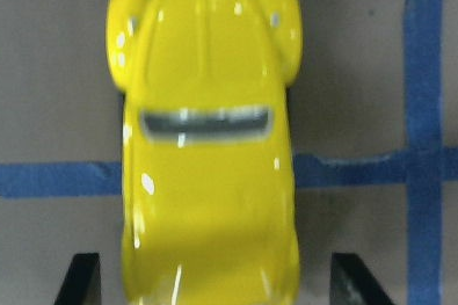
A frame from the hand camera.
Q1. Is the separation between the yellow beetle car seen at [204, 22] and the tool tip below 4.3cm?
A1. no

